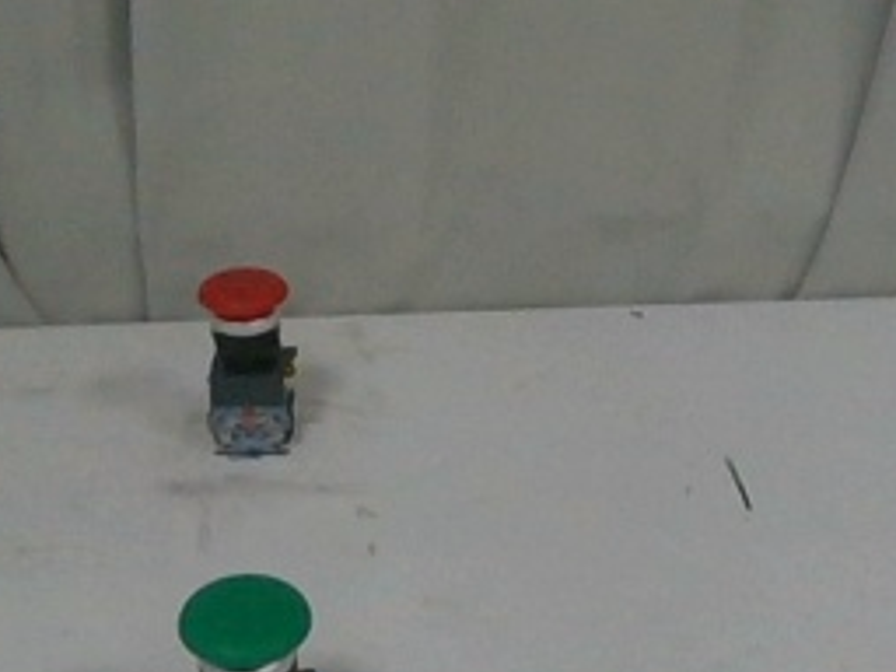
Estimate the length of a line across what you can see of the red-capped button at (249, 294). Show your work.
Real size ≈ 3.7 cm
Opposite edges: (201, 294), (288, 294)
Size in pixels = 288 − 201 = 87 px
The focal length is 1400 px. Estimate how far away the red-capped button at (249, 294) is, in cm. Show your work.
Distance from the camera = focal length × real size ÷ size in pixels = 1400 × 3.7 ÷ 87 = 59.5 cm
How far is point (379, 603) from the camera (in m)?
0.524
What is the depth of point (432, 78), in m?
0.638
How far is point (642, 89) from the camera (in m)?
0.641
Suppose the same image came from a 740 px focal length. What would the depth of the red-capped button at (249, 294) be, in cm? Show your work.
Distance from the camera = focal length × real size ÷ size in pixels = 740 × 3.7 ÷ 87 = 31.5 cm
